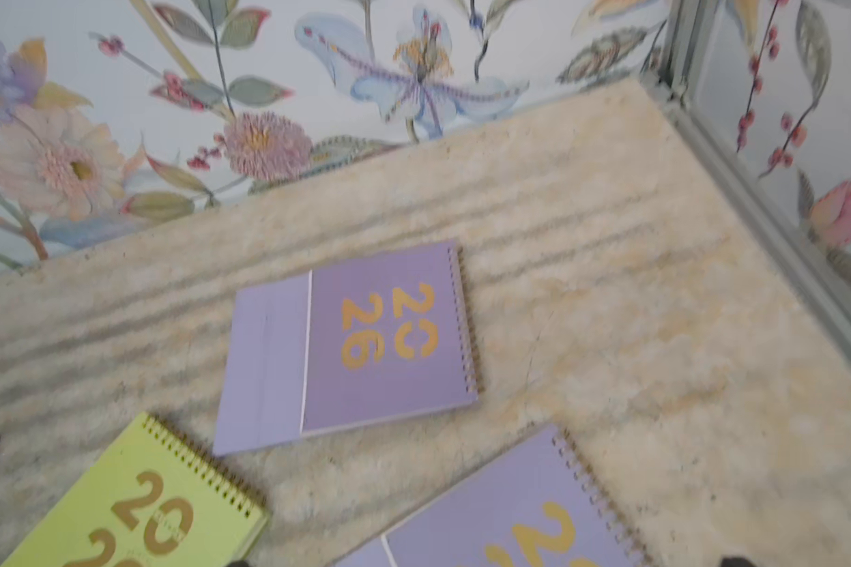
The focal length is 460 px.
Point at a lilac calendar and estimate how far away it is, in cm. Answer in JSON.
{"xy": [351, 339], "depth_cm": 39.3}
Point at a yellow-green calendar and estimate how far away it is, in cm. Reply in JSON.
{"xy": [150, 524], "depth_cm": 34.3}
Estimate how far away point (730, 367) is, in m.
0.344
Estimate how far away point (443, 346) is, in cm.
37.6
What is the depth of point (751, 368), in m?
0.341
